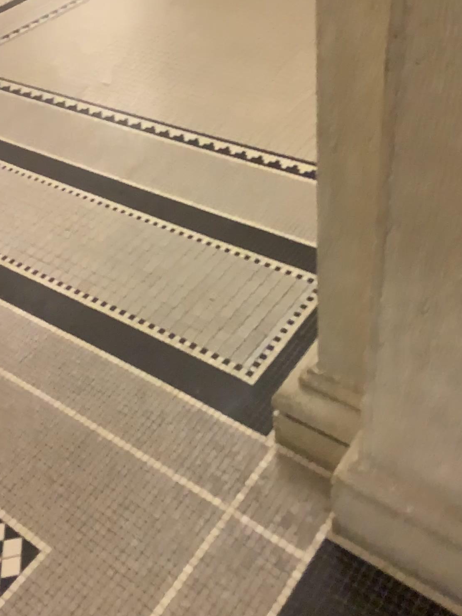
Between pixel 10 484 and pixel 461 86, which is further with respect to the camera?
pixel 10 484

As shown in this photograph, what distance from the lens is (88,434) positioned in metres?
1.72

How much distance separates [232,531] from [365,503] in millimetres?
329

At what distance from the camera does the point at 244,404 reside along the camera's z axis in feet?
5.72

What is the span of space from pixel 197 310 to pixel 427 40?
1393mm

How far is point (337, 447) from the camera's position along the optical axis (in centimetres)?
152

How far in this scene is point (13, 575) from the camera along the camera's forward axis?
4.81 ft

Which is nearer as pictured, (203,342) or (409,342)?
(409,342)

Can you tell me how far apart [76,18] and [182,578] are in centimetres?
361

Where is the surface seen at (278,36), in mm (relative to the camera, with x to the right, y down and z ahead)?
(255, -1452, 3449)

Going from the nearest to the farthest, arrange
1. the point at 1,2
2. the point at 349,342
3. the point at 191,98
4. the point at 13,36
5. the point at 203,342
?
1. the point at 349,342
2. the point at 203,342
3. the point at 191,98
4. the point at 13,36
5. the point at 1,2

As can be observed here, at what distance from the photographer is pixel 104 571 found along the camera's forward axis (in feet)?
4.76

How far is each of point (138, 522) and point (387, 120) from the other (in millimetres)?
1116

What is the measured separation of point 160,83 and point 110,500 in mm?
2235

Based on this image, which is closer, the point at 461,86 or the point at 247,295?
the point at 461,86

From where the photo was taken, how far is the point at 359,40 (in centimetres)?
92

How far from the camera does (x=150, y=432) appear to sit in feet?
5.61

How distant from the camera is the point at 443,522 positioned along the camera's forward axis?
1221mm

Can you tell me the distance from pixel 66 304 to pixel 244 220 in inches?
26.9

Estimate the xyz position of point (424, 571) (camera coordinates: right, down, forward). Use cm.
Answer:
(39, 53, 134)

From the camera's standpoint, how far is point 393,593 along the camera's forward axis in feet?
4.47

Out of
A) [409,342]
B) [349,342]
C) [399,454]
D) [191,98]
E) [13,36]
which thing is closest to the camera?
[409,342]

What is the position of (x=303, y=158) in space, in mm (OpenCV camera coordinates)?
(286, -591, 2561)
